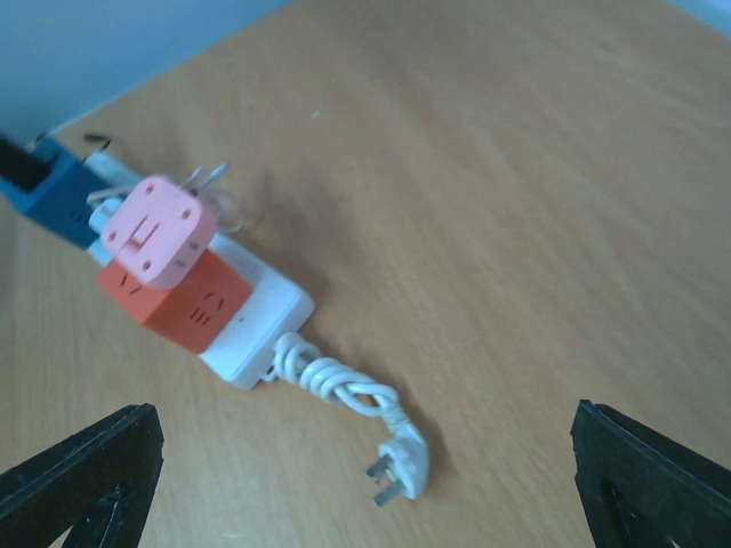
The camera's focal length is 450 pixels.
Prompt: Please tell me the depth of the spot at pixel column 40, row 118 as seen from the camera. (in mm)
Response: 596

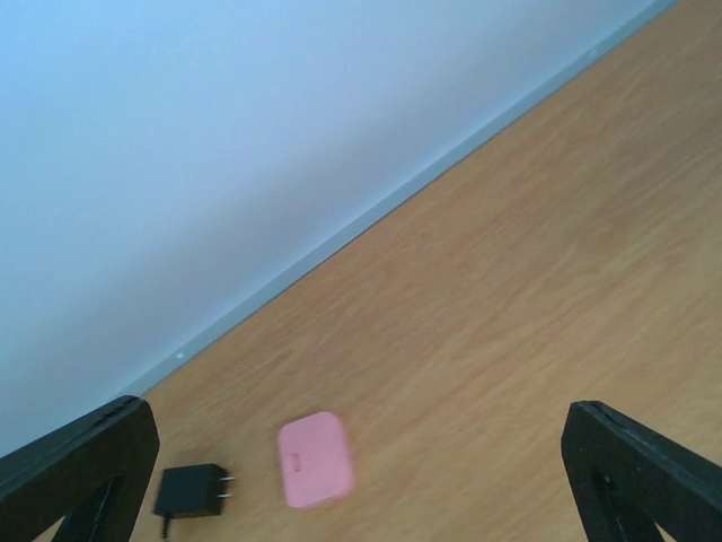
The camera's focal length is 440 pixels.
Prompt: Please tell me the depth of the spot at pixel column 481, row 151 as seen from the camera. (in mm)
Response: 496

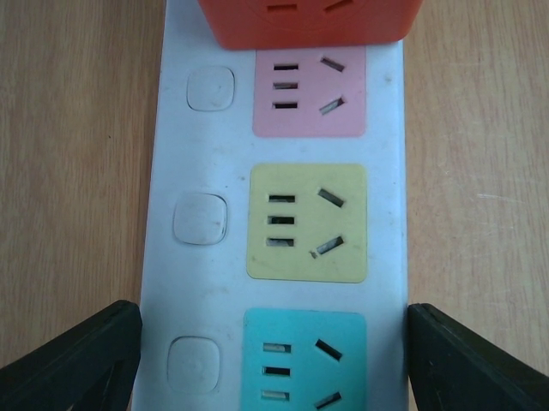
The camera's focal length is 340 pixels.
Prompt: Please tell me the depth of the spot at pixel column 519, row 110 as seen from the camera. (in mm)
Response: 128

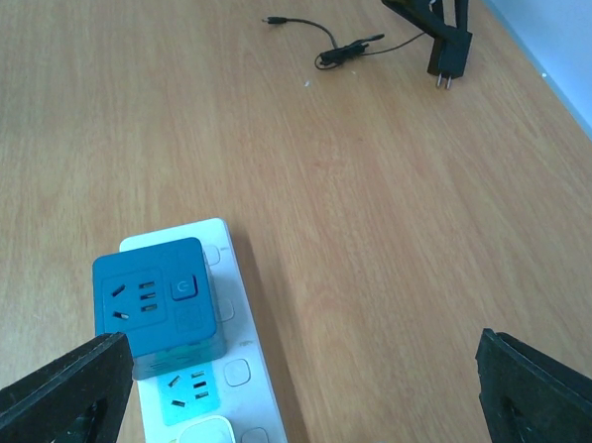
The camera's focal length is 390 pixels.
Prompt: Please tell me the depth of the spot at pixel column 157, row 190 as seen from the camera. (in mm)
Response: 339

